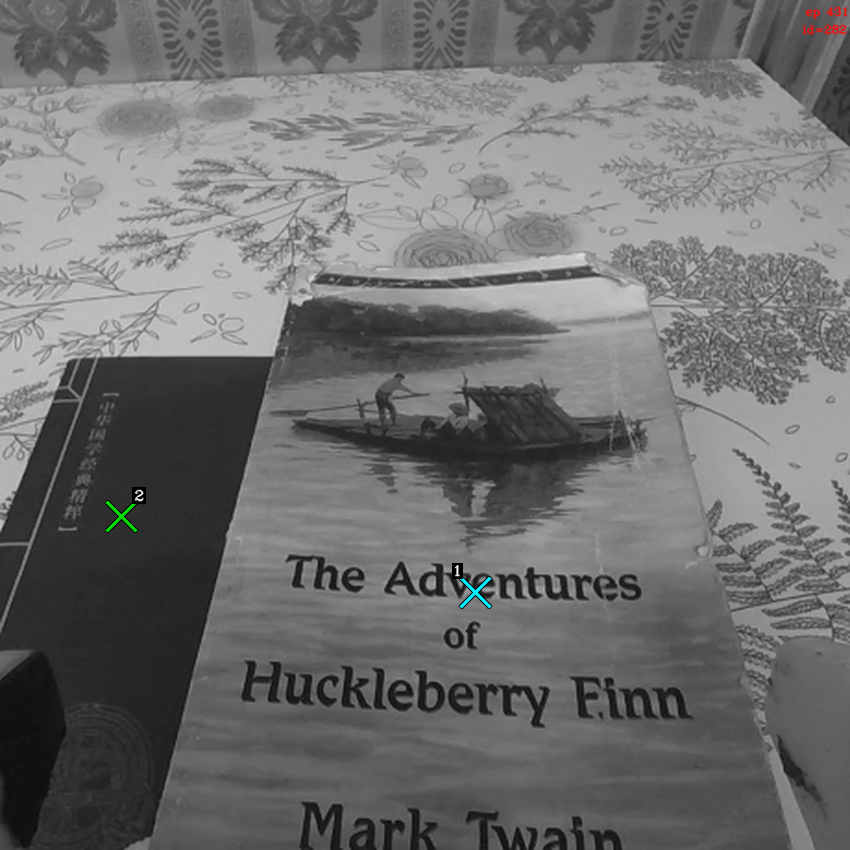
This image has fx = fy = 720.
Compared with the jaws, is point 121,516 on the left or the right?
left
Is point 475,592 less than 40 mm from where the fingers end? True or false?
false
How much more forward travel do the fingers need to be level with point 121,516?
around 87 mm
